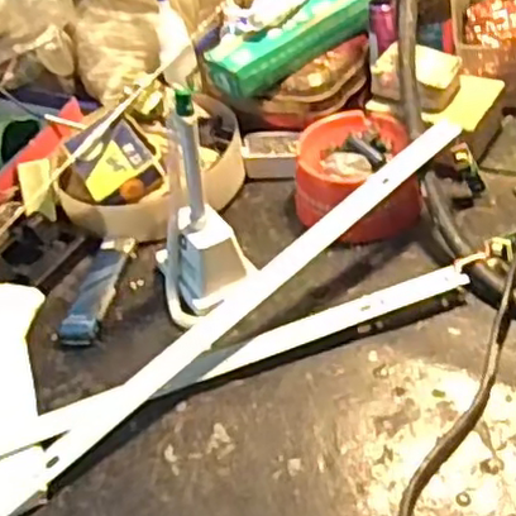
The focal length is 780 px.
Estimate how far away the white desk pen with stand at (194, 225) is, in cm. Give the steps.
Endpoints: (172, 92), (242, 283)
True span ~ 11.6 cm
Span in the image = sqrt((242 - 172)**2 + (283 - 92)**2) = 203 px
Depth = focal length * true span / span in the image = 780 * 11.6 / 203 = 44.6 cm
